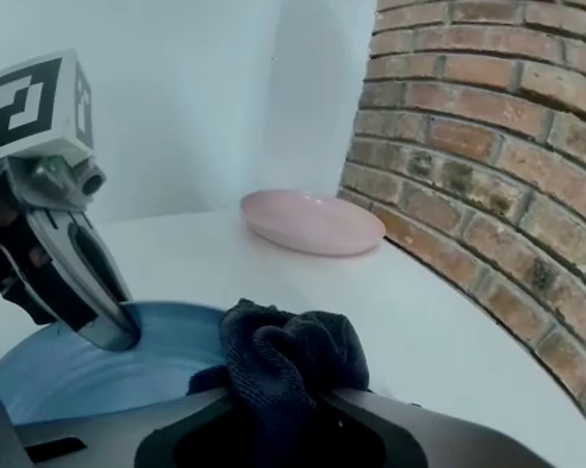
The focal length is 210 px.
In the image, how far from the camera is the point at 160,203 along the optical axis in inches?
14.90

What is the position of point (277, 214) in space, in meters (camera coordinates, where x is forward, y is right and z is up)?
(0.397, -0.028, 0.037)

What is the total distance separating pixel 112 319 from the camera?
9.3 centimetres

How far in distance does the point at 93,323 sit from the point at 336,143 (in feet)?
1.678

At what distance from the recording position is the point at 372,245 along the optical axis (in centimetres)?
29.3

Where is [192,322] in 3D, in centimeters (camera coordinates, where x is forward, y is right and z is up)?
(12.6, -6.9, -5.8)

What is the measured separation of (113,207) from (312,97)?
45.2 cm

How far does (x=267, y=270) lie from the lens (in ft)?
0.797

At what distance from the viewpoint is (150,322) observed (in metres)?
0.117

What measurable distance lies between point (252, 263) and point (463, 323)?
281 millimetres

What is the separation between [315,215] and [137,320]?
360 mm

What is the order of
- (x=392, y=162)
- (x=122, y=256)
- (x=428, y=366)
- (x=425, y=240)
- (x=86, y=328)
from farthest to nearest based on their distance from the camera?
1. (x=392, y=162)
2. (x=425, y=240)
3. (x=122, y=256)
4. (x=428, y=366)
5. (x=86, y=328)

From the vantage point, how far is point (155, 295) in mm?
177

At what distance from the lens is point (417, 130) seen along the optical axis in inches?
13.31

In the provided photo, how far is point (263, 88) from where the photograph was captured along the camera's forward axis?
1.245 feet

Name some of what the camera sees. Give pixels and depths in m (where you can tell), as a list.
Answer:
- brick wall [526,136]
- blue plate [84,359]
- pink dish [311,222]: 0.402 m
- bunched dark cloth [287,344]: 0.092 m

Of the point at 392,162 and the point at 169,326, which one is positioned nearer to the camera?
the point at 169,326

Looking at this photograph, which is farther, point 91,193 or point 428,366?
point 428,366
